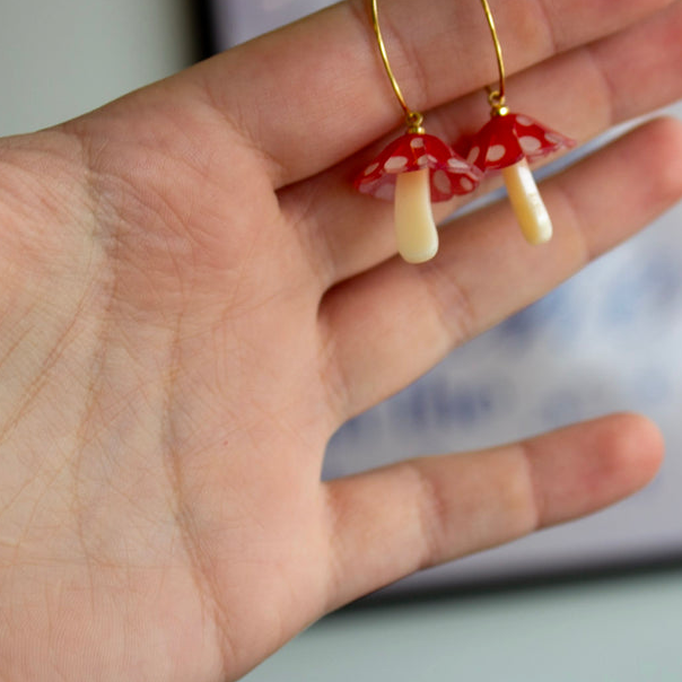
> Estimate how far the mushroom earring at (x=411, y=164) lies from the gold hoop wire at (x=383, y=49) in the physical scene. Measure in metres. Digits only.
0.018
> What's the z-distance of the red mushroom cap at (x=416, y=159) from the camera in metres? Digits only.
0.192
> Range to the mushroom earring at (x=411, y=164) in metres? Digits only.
0.192
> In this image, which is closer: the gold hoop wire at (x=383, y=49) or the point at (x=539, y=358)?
gold hoop wire at (x=383, y=49)
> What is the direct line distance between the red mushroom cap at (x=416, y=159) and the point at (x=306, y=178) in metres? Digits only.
0.021
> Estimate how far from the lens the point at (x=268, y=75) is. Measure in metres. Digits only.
0.190
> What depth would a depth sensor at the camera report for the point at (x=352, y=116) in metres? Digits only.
0.195
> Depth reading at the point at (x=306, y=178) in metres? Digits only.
0.203
